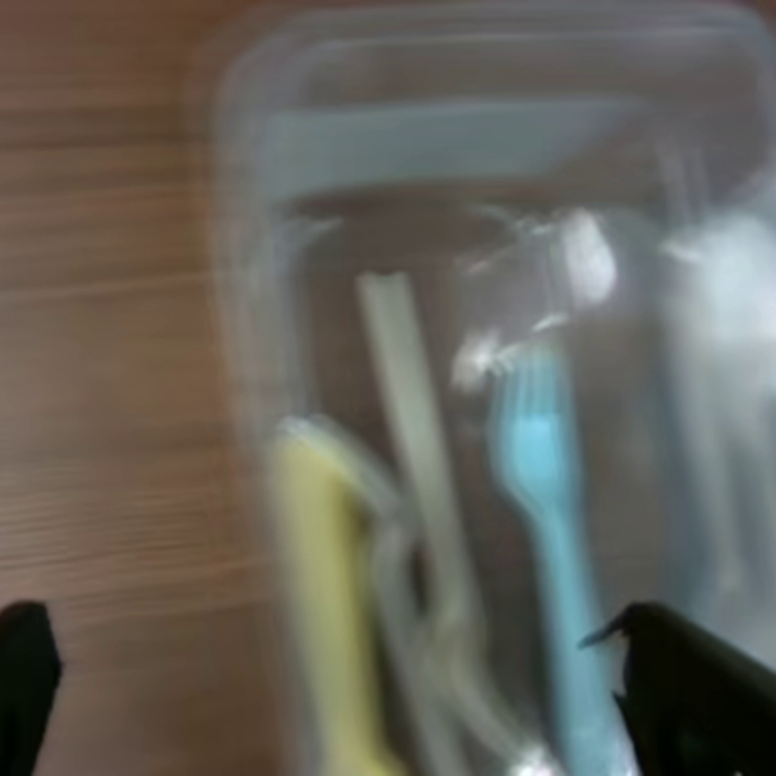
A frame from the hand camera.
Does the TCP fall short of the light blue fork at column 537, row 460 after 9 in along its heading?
no

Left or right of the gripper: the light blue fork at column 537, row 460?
right

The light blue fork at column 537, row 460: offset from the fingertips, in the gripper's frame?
2.8 in to the right, 2.4 in down and 5.7 in forward

